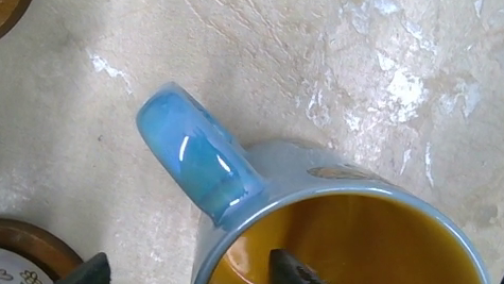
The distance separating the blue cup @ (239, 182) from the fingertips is 3.5 centimeters.
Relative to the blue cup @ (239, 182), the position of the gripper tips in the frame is lower.
